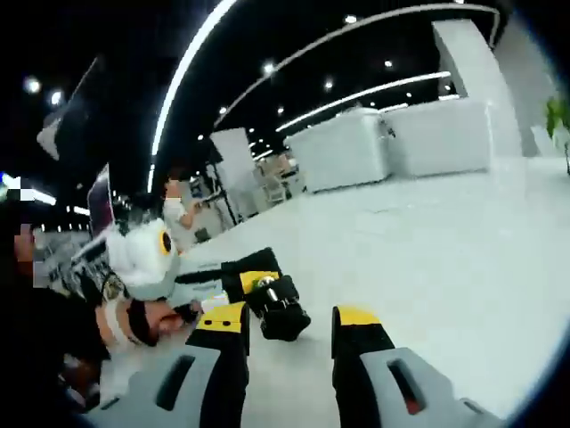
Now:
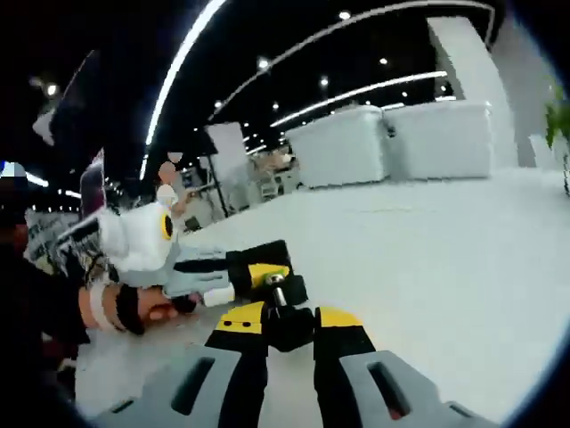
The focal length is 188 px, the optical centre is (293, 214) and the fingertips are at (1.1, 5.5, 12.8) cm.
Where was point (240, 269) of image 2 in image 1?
[232, 278]
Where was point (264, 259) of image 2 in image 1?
[254, 266]
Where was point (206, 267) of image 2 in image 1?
[204, 277]
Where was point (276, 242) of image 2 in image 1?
[263, 250]
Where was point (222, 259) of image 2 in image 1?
[218, 269]
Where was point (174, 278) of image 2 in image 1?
[175, 290]
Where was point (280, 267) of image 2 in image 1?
[267, 273]
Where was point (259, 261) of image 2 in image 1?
[249, 269]
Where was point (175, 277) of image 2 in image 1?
[177, 289]
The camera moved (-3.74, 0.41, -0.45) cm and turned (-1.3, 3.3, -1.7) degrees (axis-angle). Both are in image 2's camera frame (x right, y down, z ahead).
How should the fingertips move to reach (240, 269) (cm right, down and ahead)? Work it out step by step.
Match in image 1: (232, 278)
Lens distortion: too large to triangulate
Depth ≈ 18.4 cm
Right of the camera ≈ -5.5 cm
Down from the camera ≈ 5.7 cm
From the fingertips = (right, down, depth) - fingertips = (-5.5, 5.7, 18.4) - (1.1, 5.5, 12.8) = (-6.6, 0.2, 5.6) cm
Would the fingertips close on that exact spot? no
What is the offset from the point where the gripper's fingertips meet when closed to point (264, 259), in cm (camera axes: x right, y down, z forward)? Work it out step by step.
Match in image 1: (254, 266)
Lens distortion: too large to triangulate
Depth ≈ 20.4 cm
Right of the camera = (x - centre x) · depth / focal length = (264 - 293) · 20.4 / 188 = -3.1 cm
Down from the camera = (y - centre y) · depth / focal length = (259 - 214) · 20.4 / 188 = 4.9 cm
From the fingertips = (right, down, depth) - fingertips = (-3.1, 4.9, 20.4) - (1.1, 5.5, 12.8) = (-4.2, -0.6, 7.6) cm
Would the fingertips close on that exact spot? no
